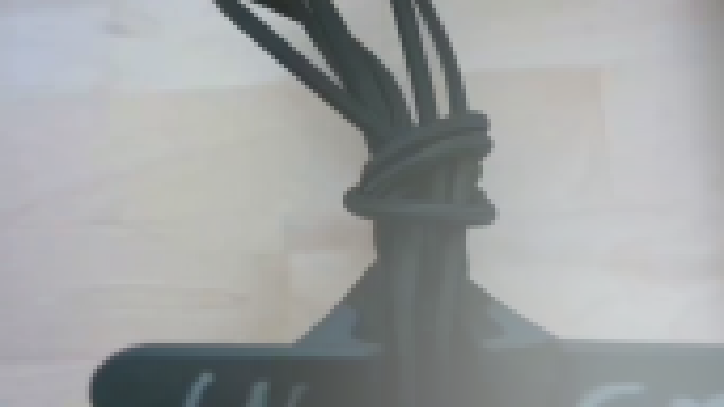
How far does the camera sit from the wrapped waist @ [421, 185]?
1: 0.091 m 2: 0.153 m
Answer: 1
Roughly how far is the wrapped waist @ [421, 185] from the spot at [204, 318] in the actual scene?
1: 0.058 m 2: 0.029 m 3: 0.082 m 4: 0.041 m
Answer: 3
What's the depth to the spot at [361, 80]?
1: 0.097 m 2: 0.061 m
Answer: 1
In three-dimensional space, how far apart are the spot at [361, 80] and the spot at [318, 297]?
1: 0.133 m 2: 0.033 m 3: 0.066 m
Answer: 3
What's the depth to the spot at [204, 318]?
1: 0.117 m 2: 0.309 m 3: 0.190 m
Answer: 1
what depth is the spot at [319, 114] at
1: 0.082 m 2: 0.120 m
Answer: 2
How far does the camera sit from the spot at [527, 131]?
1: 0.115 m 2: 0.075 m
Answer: 1
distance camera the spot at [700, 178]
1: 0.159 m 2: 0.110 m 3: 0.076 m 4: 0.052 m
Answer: 2
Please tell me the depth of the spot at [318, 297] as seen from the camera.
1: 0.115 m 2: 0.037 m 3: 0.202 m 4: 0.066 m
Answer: 1
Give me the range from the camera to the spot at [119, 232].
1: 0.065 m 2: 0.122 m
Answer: 2
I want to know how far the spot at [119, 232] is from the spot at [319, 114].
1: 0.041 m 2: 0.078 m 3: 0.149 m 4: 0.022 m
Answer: 2
